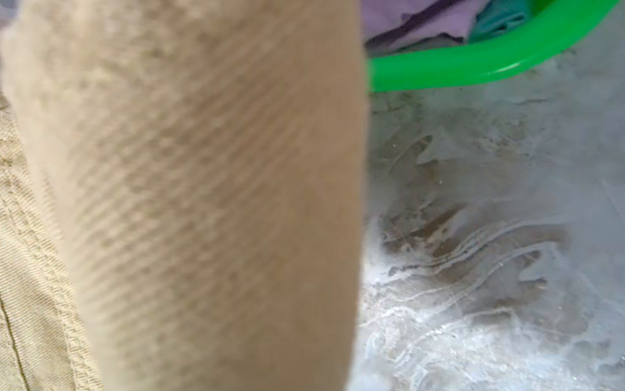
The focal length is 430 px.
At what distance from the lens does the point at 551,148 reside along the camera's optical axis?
0.998ft

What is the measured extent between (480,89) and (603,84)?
0.061 meters

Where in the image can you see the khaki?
[204,191]

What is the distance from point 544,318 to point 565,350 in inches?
0.78

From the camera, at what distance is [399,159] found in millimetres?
347

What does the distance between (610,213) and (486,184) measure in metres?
0.063

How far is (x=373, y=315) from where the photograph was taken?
37.4cm

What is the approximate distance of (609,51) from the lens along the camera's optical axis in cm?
28.6

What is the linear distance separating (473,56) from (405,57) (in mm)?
32

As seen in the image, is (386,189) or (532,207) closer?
(532,207)

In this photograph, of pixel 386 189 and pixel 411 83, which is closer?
pixel 411 83

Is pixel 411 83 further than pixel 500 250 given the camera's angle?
No

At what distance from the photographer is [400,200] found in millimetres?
351

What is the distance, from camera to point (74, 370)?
224 millimetres

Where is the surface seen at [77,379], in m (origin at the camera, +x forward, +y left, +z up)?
(0.226, 0.135, -0.100)

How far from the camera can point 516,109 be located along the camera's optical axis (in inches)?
12.19

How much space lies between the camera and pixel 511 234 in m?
0.320

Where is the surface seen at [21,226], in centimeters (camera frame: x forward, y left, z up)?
(18.7, 14.5, -1.5)
